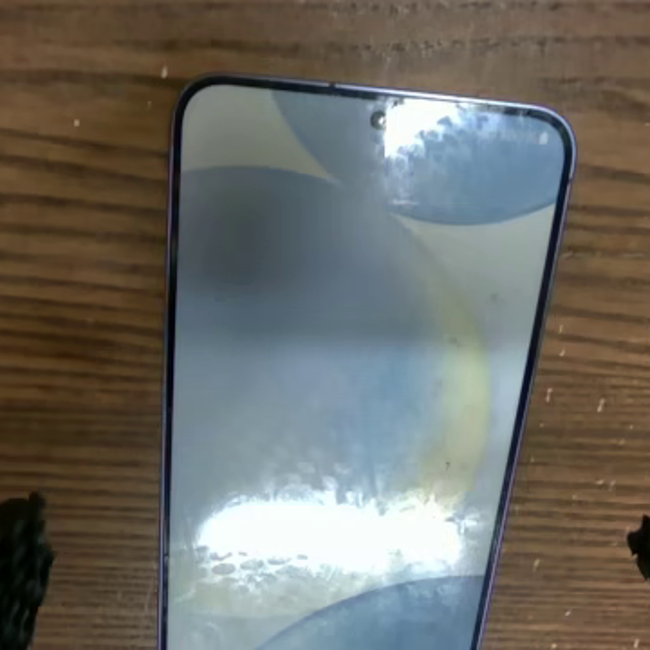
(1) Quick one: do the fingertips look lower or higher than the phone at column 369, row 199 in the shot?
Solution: Lower.
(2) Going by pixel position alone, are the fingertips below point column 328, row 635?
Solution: No.
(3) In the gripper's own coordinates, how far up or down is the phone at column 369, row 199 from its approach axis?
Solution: 1.7 in up.
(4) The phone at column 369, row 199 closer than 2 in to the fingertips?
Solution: No.
